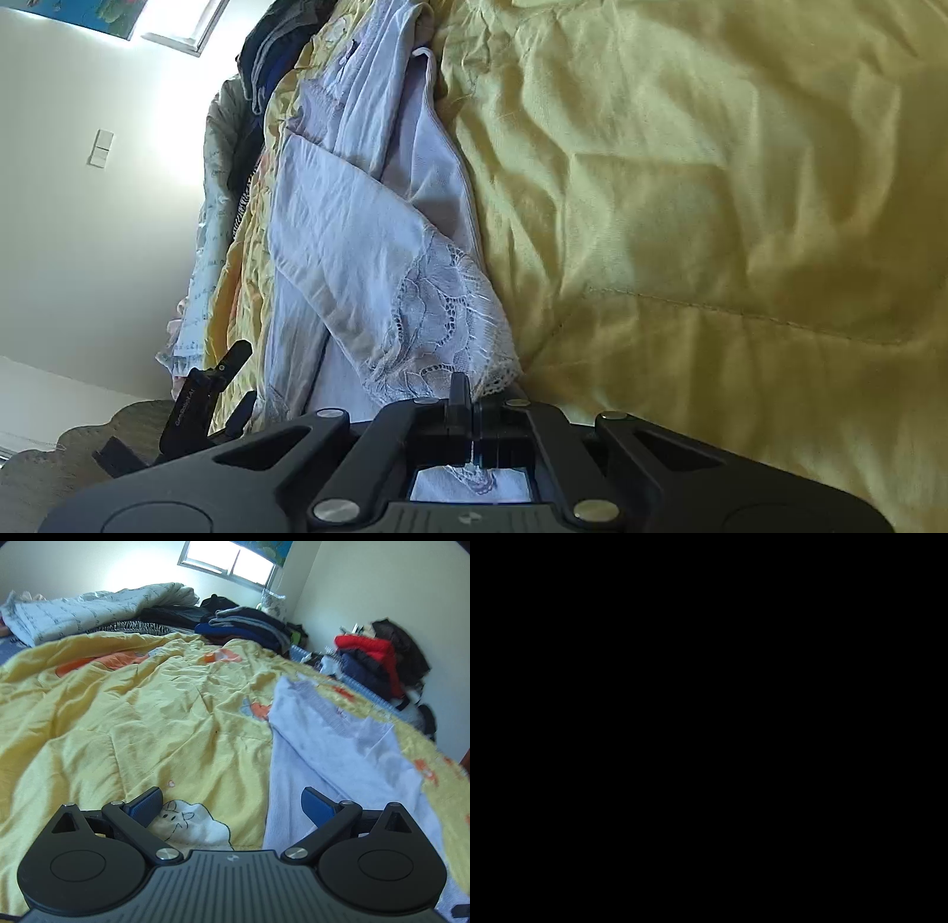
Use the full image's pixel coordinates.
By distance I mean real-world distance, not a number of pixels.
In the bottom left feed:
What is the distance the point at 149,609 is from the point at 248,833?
33.02 inches

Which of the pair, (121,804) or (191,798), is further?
(191,798)

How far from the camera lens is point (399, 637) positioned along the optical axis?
4.185 feet

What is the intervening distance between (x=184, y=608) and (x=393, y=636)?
5.271ft

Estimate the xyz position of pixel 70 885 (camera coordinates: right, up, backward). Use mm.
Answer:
(-43, -39, -36)

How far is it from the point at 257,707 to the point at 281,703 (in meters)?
0.036

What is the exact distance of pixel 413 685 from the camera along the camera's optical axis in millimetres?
1327

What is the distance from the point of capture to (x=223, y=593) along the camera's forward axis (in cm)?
182.6

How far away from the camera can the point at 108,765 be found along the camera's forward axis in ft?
0.491

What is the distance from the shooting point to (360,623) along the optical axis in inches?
73.43

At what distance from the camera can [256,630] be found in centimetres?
62.6

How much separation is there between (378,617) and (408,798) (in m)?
2.361

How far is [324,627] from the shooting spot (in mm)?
2213

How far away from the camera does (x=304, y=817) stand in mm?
171

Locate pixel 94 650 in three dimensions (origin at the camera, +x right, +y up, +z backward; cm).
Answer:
(-24.3, 15.3, -31.1)

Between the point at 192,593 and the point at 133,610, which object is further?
the point at 192,593

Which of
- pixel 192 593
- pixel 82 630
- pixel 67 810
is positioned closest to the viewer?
pixel 67 810
